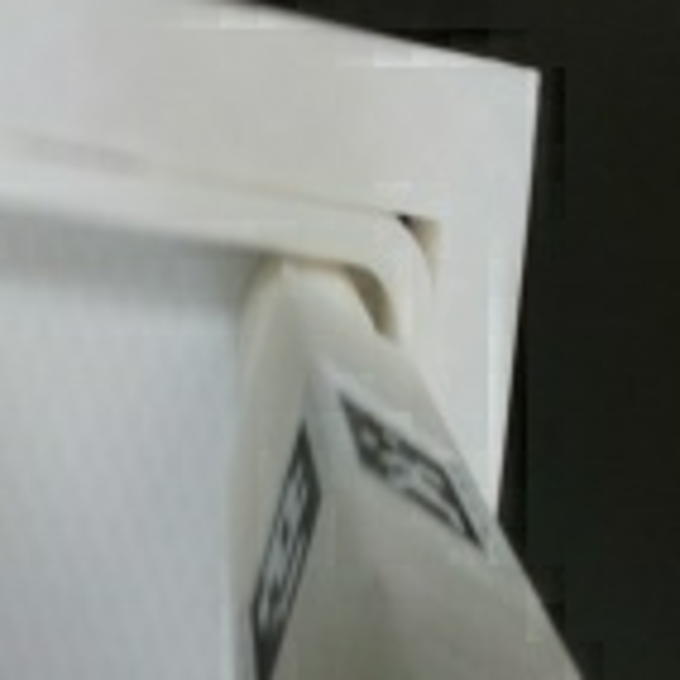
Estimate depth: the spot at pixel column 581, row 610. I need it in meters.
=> approximately 0.219 m
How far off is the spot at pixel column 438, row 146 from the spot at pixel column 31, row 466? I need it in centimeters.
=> approximately 10.7 cm
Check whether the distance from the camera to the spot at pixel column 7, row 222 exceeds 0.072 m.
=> yes
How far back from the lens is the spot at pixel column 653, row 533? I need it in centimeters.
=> approximately 21.8 cm
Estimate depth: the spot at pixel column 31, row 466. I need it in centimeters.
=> approximately 18.7 cm
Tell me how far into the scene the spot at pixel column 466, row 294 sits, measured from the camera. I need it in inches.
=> approximately 6.7 in
